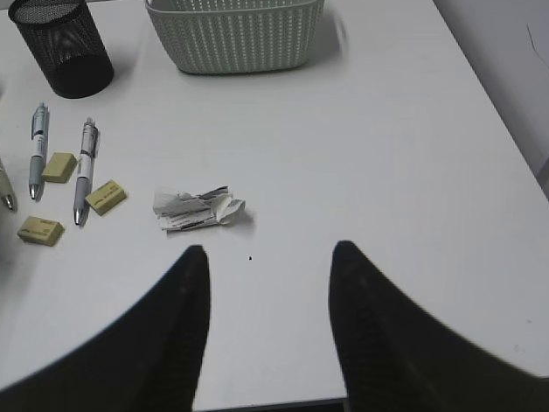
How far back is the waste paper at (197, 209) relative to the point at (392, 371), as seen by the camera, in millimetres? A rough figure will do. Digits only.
316

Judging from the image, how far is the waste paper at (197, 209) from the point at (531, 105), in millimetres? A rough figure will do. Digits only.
361

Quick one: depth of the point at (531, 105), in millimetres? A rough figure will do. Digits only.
448

